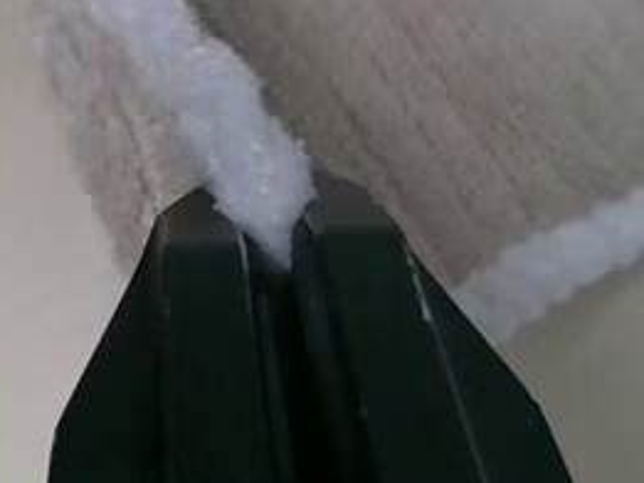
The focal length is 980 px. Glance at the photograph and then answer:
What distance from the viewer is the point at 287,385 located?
0.072 metres

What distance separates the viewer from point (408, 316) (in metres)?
0.070

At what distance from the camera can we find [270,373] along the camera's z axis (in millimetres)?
70

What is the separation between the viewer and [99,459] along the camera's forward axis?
0.063 metres

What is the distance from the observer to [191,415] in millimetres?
63

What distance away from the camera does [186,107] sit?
0.089m

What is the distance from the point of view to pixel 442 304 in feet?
0.245

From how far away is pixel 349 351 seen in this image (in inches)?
2.64

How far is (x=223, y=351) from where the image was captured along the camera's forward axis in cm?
6.7
